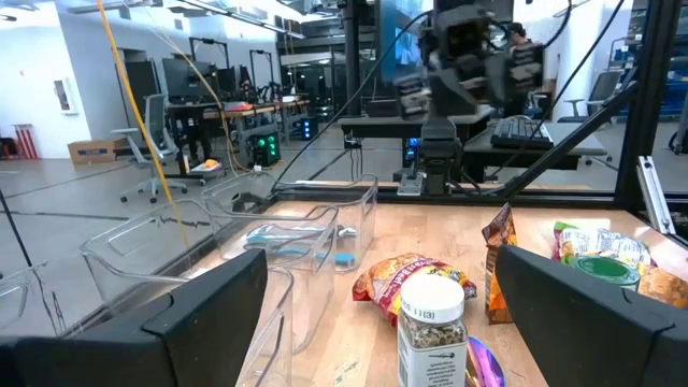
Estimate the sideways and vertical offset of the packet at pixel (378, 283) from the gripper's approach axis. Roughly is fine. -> right: 3 cm, then down: 18 cm
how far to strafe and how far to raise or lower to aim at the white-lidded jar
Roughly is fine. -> right: 5 cm, then down: 11 cm
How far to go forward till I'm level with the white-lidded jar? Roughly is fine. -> around 10 cm
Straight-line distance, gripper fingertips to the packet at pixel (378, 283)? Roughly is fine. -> around 31 cm
